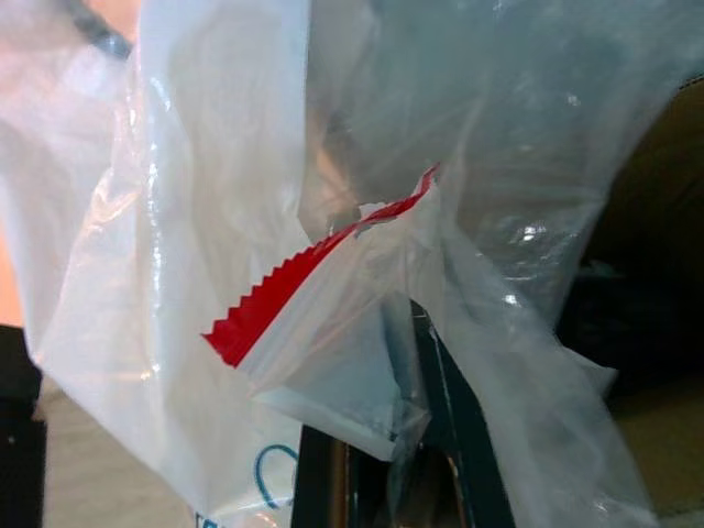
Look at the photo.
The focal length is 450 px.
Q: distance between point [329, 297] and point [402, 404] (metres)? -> roughly 0.021 m
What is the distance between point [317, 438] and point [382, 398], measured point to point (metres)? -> roughly 0.011 m
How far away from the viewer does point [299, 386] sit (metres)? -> roughly 0.063 m
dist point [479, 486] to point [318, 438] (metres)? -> roughly 0.023 m
